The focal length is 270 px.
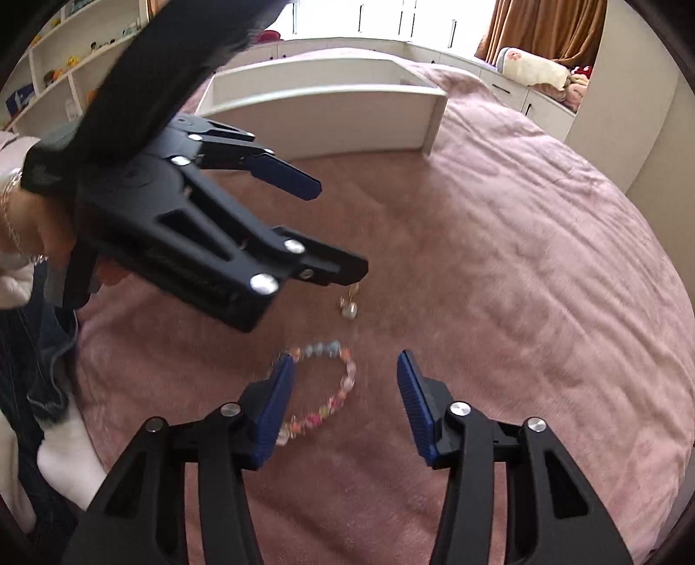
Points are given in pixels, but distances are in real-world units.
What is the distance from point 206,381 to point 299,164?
0.854 ft

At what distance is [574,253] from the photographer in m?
0.25

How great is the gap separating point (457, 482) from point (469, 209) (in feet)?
0.94

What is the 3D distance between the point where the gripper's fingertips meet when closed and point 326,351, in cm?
7.2

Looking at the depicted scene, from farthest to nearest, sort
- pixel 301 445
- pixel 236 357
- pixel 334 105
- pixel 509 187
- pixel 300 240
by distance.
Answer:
pixel 509 187 → pixel 334 105 → pixel 236 357 → pixel 301 445 → pixel 300 240

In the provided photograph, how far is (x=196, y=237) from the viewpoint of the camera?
0.233 feet

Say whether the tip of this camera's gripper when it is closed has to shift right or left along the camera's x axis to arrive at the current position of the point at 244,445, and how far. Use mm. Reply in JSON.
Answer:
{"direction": "left", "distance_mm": 31}

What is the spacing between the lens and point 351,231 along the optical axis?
252 millimetres

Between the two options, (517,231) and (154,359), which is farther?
(517,231)

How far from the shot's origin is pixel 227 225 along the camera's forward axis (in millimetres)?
86

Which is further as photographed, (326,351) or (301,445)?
(326,351)

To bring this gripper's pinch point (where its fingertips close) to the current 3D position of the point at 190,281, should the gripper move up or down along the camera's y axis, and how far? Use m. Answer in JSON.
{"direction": "up", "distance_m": 0.039}

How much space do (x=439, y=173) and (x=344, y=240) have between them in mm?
172

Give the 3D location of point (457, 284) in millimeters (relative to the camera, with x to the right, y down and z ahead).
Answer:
(99, -5, 225)

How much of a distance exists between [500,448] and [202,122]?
0.704ft

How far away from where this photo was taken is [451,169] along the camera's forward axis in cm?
31.7

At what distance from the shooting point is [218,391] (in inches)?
7.02

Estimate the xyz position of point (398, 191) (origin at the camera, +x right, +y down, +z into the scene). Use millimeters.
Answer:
(57, -109, 282)

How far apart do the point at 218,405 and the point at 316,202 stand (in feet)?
0.70

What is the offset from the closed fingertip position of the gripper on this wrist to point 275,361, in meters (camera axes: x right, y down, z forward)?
(-0.056, 0.018, 0.064)

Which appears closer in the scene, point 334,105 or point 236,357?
point 236,357

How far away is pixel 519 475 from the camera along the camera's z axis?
0.05 metres

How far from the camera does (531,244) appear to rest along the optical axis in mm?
255

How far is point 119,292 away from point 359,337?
24.8 cm

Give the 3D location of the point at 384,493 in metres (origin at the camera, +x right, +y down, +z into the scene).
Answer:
(0.025, 0.140, 0.143)

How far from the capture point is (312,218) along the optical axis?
0.846 feet

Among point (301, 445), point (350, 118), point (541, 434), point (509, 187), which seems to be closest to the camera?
point (541, 434)
